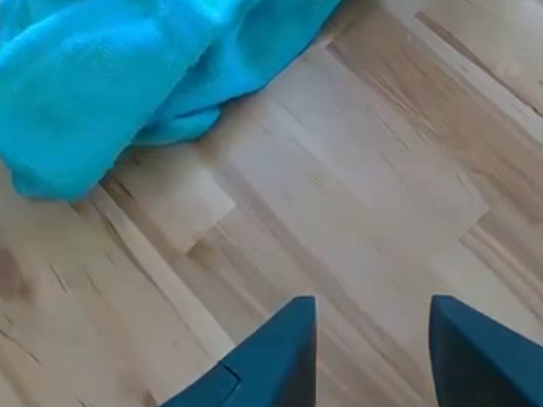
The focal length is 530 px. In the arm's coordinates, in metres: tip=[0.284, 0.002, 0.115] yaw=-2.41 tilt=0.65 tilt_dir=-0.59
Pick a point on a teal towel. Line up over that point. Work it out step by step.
Teal towel: at (153, 23)
Going straight down, the gripper lands at: (408, 348)
Error right in the image ~ -0.105 m
Error up in the image ~ 0.139 m
Image right, in the arm's axes = (cos(yaw), sin(yaw)) = (cos(-2.41), sin(-2.41)) = (-0.744, -0.668)
Image up, in the arm's axes = (-sin(yaw), cos(yaw)) = (0.668, -0.744)
Move = error right * image right + error up * image up = -0.105 * (-0.744, -0.668) + 0.139 * (0.668, -0.744) = (0.171, -0.033) m
Goal = tip + move = (0.284, 0.002) + (0.171, -0.033) = (0.455, -0.031) m
Distance to move = sqrt(0.171**2 + (-0.033)**2) = 0.174 m
Already lined up (within 0.02 m)? 0.174 >= 0.02, so no
